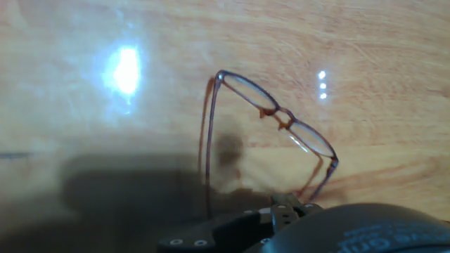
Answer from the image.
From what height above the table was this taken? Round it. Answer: 25 cm
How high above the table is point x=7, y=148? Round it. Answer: 0 cm
